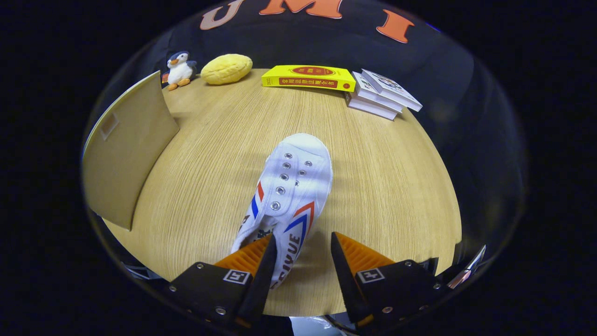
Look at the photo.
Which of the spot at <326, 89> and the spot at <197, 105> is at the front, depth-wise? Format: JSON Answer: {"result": "spot at <197, 105>"}
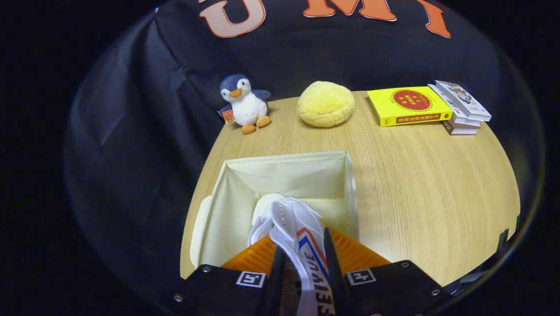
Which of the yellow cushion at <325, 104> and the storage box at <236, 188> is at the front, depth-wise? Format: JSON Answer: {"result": "storage box"}
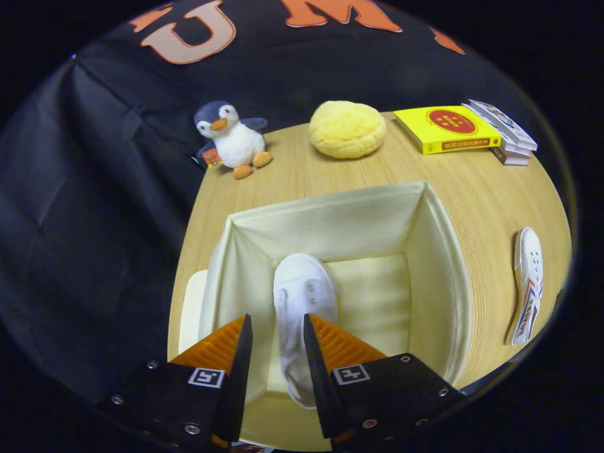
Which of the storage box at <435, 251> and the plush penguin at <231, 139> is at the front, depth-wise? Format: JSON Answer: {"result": "storage box"}
